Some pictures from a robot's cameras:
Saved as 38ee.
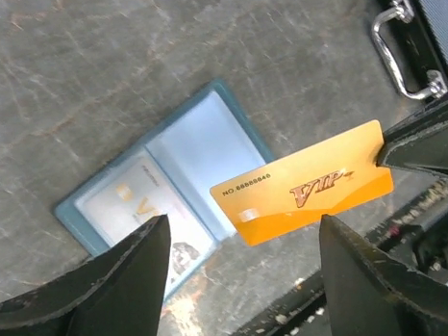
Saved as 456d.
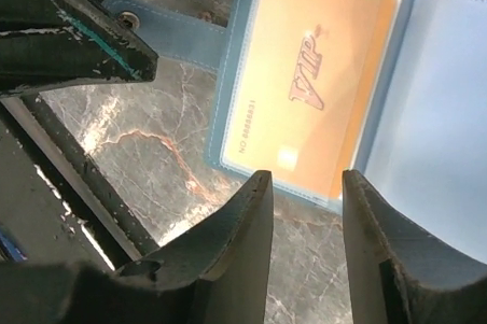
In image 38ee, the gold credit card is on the right.
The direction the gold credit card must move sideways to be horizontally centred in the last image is left.
